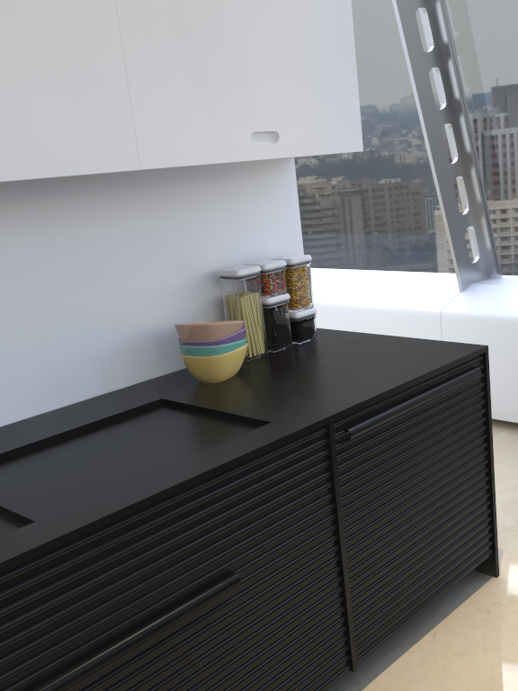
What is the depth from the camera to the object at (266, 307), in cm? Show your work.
Edge pixels: (263, 260), (279, 351)
Physical size across the view ≈ 33.0 cm
Apparent size = √((279 − 263)² + (351 − 260)²) = 92 px
Focal length ≈ 800 px
Depth = focal length × physical size / apparent size = 800 × 33.0 / 92 = 287.0 cm
